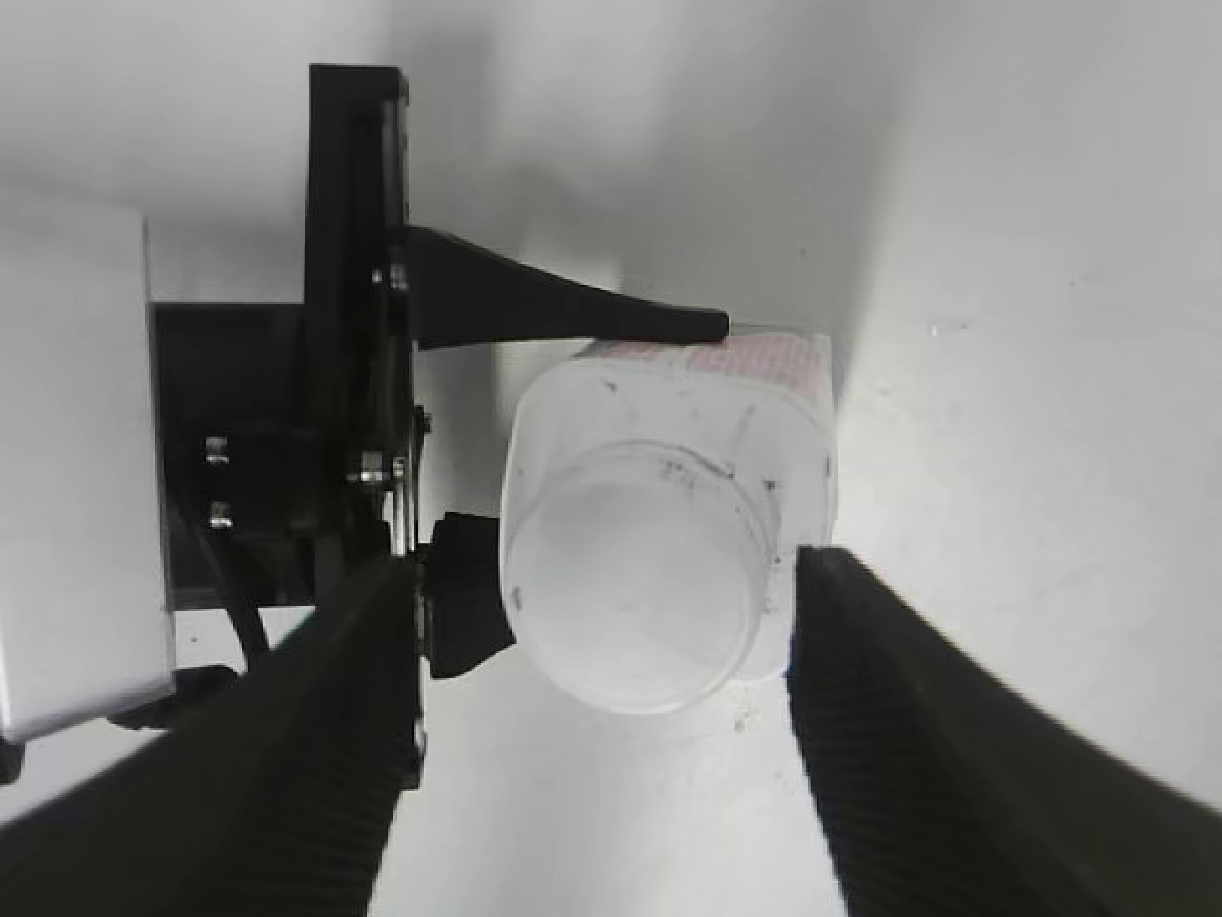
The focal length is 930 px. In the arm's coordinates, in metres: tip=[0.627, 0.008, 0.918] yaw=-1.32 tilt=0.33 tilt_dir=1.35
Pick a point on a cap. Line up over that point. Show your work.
Cap: at (634, 579)
Going straight down, the gripper lands at: (643, 558)
Error right in the picture ≈ -0.002 m
Error up in the picture ≈ -0.004 m
Picture right, in the arm's axes = (cos(yaw), sin(yaw)) = (cos(-1.32), sin(-1.32)) = (0.248, -0.969)
Picture up, in the arm's axes = (-sin(yaw), cos(yaw)) = (0.969, 0.248)
Move = error right × picture right + error up × picture up = -0.002 × (0.248, -0.969) + (-0.004) × (0.969, 0.248) = (-0.004, 0.001) m
Goal = tip + move = (0.627, 0.008) + (-0.004, 0.001) = (0.623, 0.009) m
Distance to move = √((-0.004)² + 0.001²) = 0.004 m
Already lined up (within 0.02 m)? 0.004 < 0.02, so yes
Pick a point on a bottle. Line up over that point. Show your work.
Bottle: at (737, 390)
Going straight down, the gripper lands at: (643, 558)
Error right in the picture ≈ 0.008 m
Error up in the picture ≈ 0.018 m
Picture right, in the arm's axes = (cos(yaw), sin(yaw)) = (cos(-1.32), sin(-1.32)) = (0.248, -0.969)
Picture up, in the arm's axes = (-sin(yaw), cos(yaw)) = (0.969, 0.248)
Move = error right × picture right + error up × picture up = 0.008 × (0.248, -0.969) + 0.018 × (0.969, 0.248) = (0.019, -0.003) m
Goal = tip + move = (0.627, 0.008) + (0.019, -0.003) = (0.646, 0.005) m
Distance to move = √(0.019² + (-0.003)²) = 0.019 m
Already lined up (within 0.02 m)? 0.019 < 0.02, so yes
